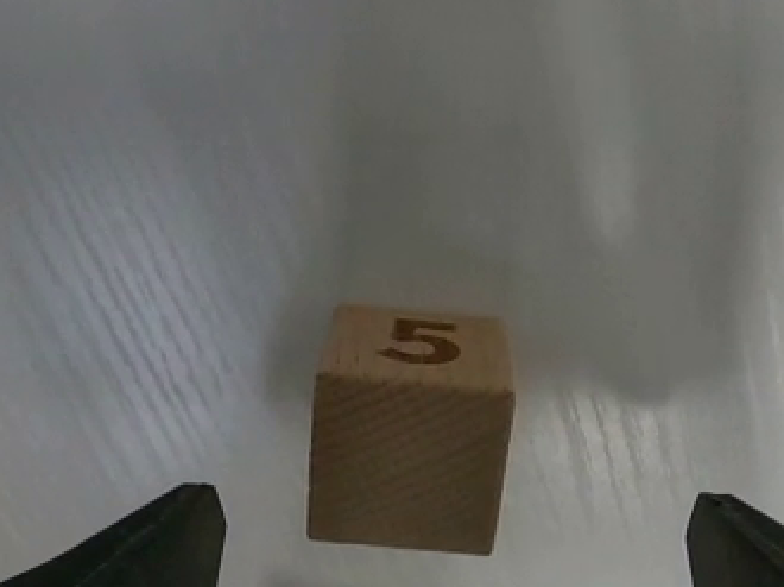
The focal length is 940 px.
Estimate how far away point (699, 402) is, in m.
0.170
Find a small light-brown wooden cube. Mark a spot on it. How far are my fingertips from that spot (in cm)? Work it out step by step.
Where the fingertips would meet: at (446, 520), depth ~ 14.9 cm
Small light-brown wooden cube: at (412, 386), depth ~ 13.7 cm
Ahead = object depth - fingertip depth = 13.7 - 14.9 = -1.2 cm
Right of the fingertips ~ -0.5 cm
Down from the fingertips ~ -2.1 cm
Total distance = sqrt(ahead**2 + right**2 + down**2) = sqrt((-1.2)**2 + (-0.5)**2 + (-2.1)**2) = 2.5 cm
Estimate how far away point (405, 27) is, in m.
0.143
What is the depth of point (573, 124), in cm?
14.9
